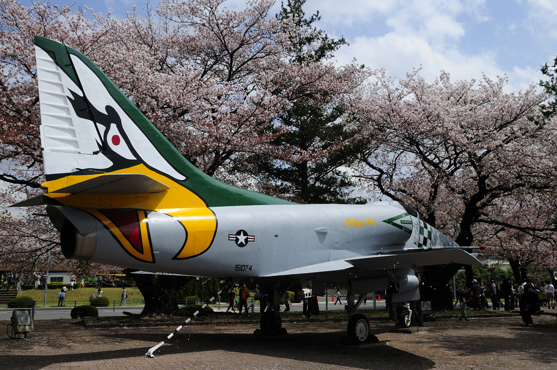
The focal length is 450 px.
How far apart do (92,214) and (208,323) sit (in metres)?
10.8

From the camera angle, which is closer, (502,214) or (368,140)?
(368,140)

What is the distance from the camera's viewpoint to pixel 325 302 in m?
47.7

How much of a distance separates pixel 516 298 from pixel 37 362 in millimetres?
39530

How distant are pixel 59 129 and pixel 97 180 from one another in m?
1.58

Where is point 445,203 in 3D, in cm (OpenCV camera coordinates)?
(1038, 113, 2798)

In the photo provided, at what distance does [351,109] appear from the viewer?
88.5ft

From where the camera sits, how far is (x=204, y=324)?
60.5ft

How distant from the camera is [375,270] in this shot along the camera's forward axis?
39.2 ft

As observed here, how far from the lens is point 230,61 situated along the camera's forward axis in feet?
72.1

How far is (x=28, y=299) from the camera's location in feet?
99.8

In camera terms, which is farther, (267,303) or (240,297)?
(240,297)

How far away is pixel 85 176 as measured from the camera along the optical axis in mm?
9203

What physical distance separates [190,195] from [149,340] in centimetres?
515

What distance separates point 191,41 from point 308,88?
654 cm

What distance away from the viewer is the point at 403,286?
1261 centimetres

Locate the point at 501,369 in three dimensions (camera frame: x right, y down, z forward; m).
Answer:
(4.62, 3.81, 9.29)

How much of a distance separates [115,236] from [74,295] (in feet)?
145

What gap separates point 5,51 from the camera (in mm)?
15445

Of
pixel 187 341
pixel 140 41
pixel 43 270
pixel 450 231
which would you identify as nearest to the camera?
pixel 187 341

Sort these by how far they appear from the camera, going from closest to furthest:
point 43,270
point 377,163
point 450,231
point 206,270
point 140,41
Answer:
1. point 206,270
2. point 140,41
3. point 377,163
4. point 450,231
5. point 43,270

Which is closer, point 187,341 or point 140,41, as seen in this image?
point 187,341

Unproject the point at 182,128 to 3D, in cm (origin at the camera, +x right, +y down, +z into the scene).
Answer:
(-399, -236, 1867)
